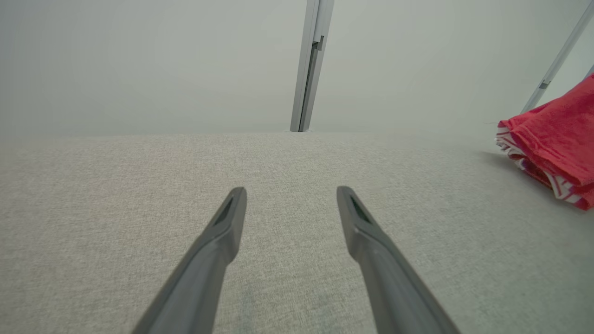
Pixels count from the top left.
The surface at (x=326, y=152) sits 329 mm from the camera.
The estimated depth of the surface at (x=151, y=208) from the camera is 198 mm.
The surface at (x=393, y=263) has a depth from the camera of 65 mm.
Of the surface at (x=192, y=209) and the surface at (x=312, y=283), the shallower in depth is the surface at (x=312, y=283).
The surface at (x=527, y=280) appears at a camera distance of 186 mm.
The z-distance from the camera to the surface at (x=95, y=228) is 173 mm.
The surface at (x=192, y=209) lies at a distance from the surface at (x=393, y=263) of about 181 mm.
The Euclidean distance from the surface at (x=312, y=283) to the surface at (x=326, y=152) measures 198 mm.
